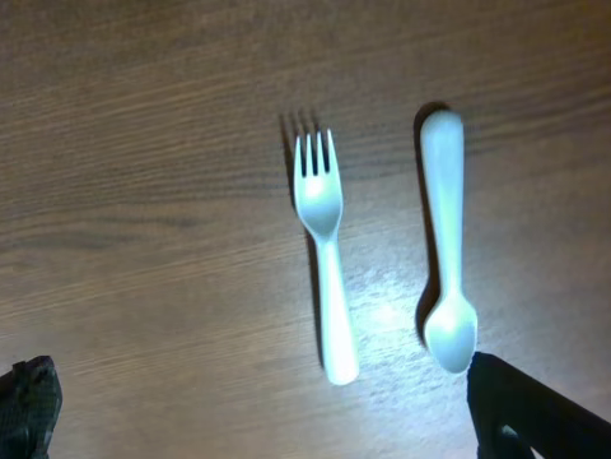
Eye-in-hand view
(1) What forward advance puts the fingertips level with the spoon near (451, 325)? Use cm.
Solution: about 13.4 cm
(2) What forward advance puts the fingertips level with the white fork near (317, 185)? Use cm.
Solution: about 13.7 cm
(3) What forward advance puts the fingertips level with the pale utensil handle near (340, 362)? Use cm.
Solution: about 12.6 cm
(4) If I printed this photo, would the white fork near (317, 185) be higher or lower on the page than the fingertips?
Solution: higher
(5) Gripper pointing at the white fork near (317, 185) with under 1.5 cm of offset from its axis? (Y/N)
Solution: N
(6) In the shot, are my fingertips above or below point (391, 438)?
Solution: above
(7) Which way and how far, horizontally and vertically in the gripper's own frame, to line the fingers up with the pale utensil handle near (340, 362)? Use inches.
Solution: right: 2.1 in, then down: 4.4 in
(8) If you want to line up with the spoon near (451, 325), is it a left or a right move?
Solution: right
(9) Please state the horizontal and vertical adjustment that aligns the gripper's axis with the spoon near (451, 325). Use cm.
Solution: right: 12.1 cm, then down: 8.8 cm
